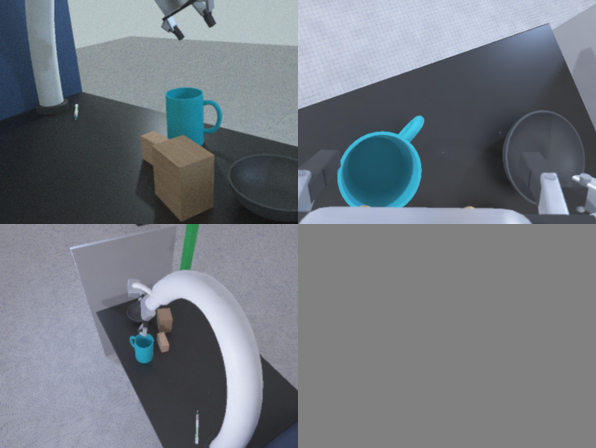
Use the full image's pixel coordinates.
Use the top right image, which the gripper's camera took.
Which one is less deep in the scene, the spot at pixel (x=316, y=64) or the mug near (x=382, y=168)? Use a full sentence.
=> Comparing the spot at pixel (x=316, y=64) with the mug near (x=382, y=168), the nearer to the camera is the mug near (x=382, y=168).
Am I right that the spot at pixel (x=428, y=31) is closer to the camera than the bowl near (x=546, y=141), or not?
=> No.
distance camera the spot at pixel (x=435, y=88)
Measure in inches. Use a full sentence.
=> The distance from the camera to the spot at pixel (x=435, y=88) is 15.1 in.
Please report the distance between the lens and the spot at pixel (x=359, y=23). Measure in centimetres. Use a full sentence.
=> In this image, the depth of the spot at pixel (x=359, y=23) is roughly 100.5 cm.
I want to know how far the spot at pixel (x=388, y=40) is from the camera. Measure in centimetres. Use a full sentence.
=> The spot at pixel (x=388, y=40) lies at roughly 103.3 cm from the camera.
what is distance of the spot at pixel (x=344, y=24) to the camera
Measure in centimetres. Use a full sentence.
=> The depth of the spot at pixel (x=344, y=24) is 98.8 cm.
